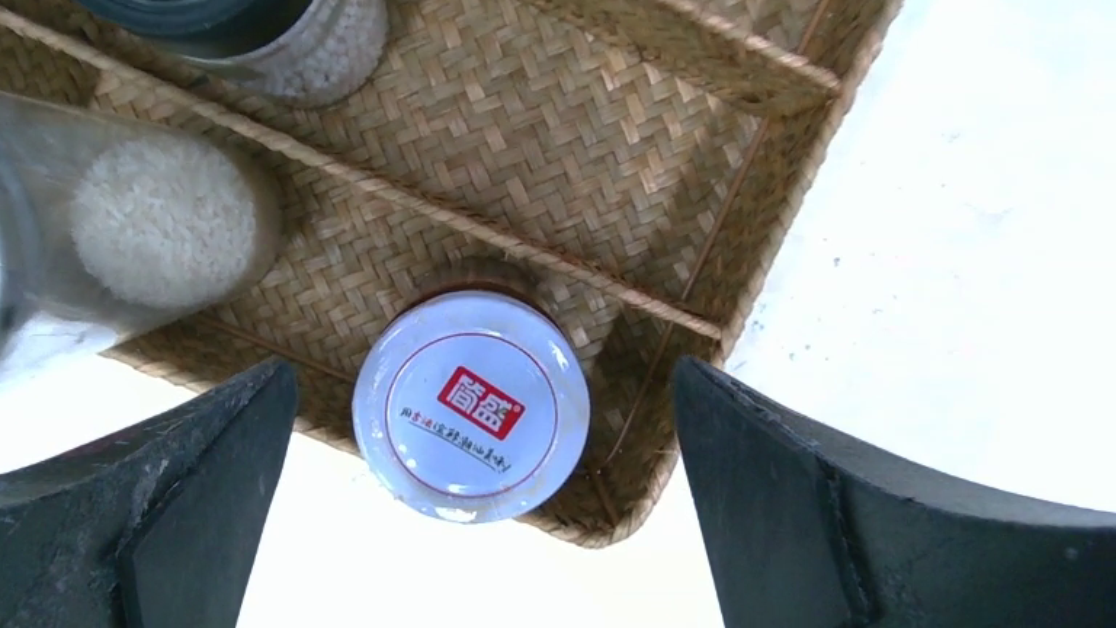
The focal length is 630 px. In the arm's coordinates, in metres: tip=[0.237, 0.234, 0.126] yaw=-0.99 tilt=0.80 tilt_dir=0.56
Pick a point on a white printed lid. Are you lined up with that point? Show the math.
White printed lid: pixel (471, 399)
Where the gripper would land if lowered straight down: (483, 361)
Error right in the picture ~ -0.003 m
Error up in the picture ~ -0.010 m
Picture right, in the arm's axes = (cos(yaw), sin(yaw)) = (cos(-0.99), sin(-0.99)) = (0.549, -0.836)
Picture up, in the arm's axes = (-sin(yaw), cos(yaw)) = (0.836, 0.549)
Move = error right * picture right + error up * picture up = -0.003 * (0.549, -0.836) + (-0.010) * (0.836, 0.549) = (-0.010, -0.003) m
Target = tip + move = (0.237, 0.234) + (-0.010, -0.003) = (0.227, 0.231) m
Distance to move = sqrt((-0.010)**2 + (-0.003)**2) = 0.010 m
Lined up (within 0.02 m)? 0.010 < 0.02, so yes
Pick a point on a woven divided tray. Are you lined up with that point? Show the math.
Woven divided tray: pixel (583, 133)
Where the gripper would land if lowered straight down: (483, 361)
Error right in the picture ~ 0.040 m
Error up in the picture ~ 0.073 m
Picture right, in the arm's axes = (cos(yaw), sin(yaw)) = (cos(-0.99), sin(-0.99)) = (0.549, -0.836)
Picture up, in the arm's axes = (-sin(yaw), cos(yaw)) = (0.836, 0.549)
Move = error right * picture right + error up * picture up = 0.040 * (0.549, -0.836) + 0.073 * (0.836, 0.549) = (0.083, 0.007) m
Target = tip + move = (0.237, 0.234) + (0.083, 0.007) = (0.320, 0.241) m
Distance to move = sqrt(0.083**2 + 0.007**2) = 0.083 m
Lined up (within 0.02 m)? 0.083 >= 0.02, so no
